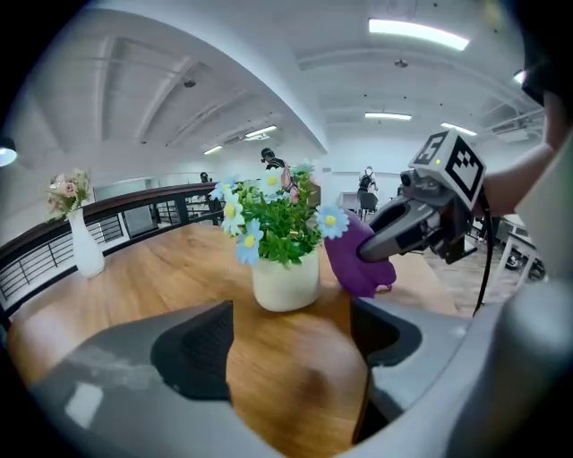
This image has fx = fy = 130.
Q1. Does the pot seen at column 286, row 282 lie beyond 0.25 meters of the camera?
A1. No

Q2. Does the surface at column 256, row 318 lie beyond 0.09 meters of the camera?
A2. Yes

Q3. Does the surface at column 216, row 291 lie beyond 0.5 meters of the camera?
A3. No

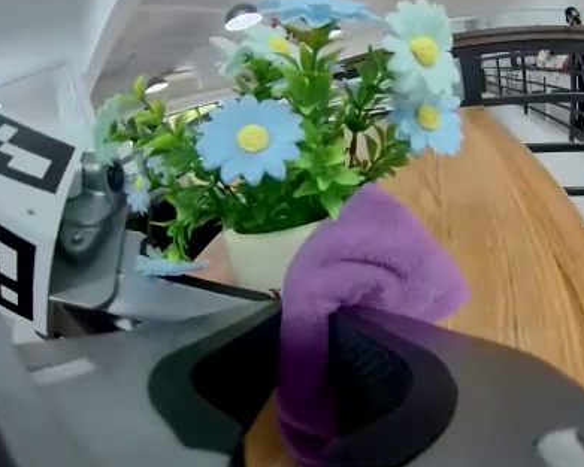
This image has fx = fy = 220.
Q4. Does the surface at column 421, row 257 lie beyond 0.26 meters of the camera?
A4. No

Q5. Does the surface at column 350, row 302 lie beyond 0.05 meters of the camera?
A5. Yes

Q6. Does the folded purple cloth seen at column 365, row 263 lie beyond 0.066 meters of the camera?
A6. Yes

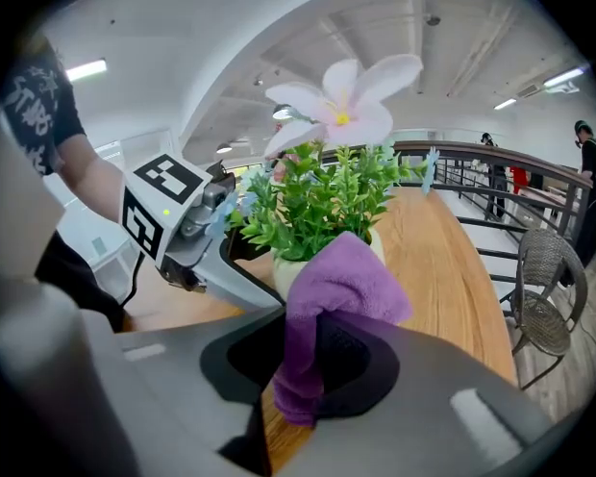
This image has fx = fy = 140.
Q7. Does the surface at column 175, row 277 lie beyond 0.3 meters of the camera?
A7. No

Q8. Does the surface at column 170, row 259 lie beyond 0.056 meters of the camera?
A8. Yes

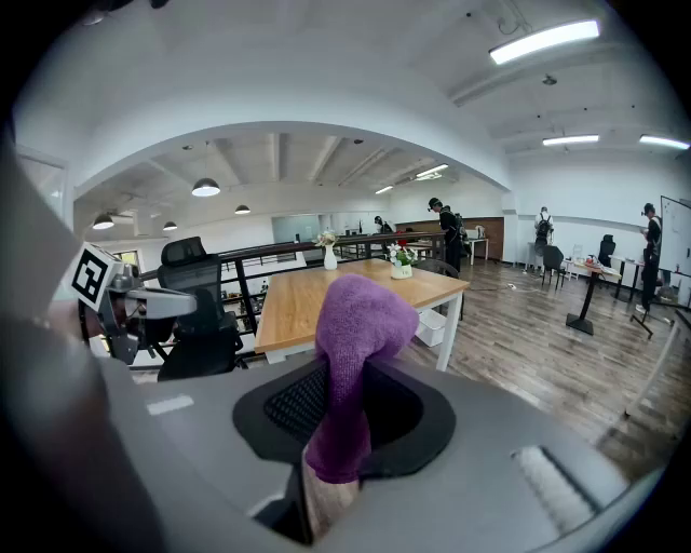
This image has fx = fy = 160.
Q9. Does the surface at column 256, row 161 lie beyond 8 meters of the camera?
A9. No

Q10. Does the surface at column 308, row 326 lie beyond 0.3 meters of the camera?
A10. Yes

